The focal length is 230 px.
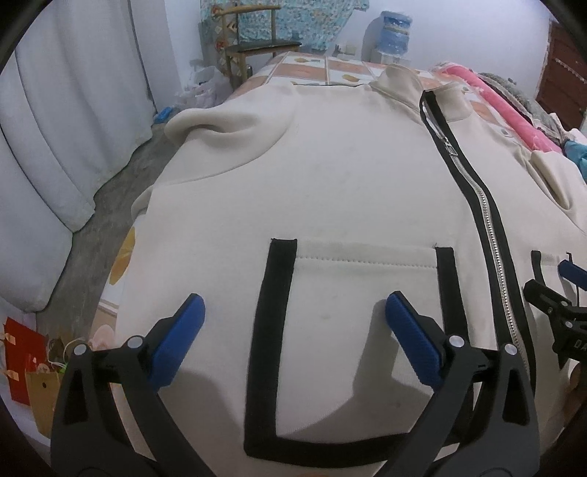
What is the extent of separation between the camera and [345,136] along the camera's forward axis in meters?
0.200

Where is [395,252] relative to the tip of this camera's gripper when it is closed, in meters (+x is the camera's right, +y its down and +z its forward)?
(0.063, -0.024, 0.002)

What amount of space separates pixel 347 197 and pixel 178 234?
0.384 feet

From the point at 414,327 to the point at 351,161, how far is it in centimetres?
14.0

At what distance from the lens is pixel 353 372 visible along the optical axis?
94 millimetres

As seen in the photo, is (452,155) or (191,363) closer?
(191,363)

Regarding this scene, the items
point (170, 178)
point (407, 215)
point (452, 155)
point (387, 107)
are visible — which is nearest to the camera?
point (407, 215)

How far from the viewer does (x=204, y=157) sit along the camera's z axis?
0.176 m

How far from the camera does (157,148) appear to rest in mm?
1081

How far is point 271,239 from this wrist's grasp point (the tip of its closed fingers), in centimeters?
3.5

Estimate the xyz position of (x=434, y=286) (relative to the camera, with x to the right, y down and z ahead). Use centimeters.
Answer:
(8.6, 3.1, 11.8)

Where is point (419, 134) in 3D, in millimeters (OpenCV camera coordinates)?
(144, -116, 213)

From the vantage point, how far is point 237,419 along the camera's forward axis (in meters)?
0.079

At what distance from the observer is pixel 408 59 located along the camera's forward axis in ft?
4.057

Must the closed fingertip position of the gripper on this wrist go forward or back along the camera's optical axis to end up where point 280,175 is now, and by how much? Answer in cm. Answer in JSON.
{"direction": "forward", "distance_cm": 3.4}

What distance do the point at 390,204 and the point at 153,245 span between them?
16.7 cm

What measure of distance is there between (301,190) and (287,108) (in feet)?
0.381

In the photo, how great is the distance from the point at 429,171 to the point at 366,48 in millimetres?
1990

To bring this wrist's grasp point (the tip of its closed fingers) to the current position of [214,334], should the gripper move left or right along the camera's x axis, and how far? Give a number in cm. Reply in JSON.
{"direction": "left", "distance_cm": 4.2}

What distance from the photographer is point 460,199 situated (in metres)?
0.156

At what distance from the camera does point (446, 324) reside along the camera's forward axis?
0.338ft

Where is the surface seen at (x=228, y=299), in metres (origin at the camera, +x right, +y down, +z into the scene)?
(-0.036, 0.035, 0.117)

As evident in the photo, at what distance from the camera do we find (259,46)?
1.014 meters

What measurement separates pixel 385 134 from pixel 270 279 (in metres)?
0.186

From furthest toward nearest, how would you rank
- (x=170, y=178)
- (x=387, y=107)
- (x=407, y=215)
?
(x=387, y=107) > (x=170, y=178) > (x=407, y=215)

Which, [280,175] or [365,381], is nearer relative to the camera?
[365,381]
